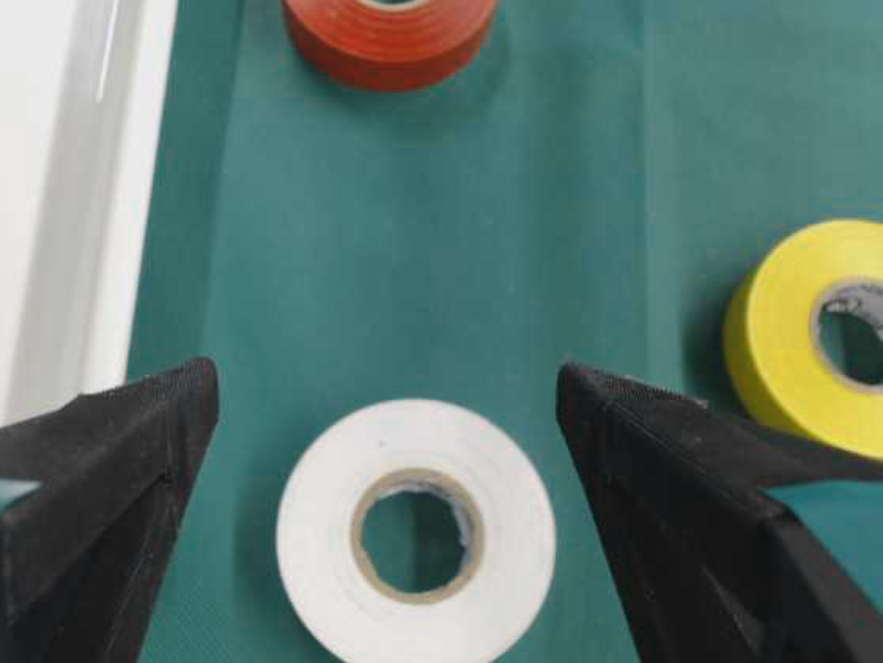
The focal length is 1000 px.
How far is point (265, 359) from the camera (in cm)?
30.5
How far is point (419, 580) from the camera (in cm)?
28.7
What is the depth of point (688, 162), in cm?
33.5
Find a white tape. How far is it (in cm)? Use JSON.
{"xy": [417, 444], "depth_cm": 28.0}
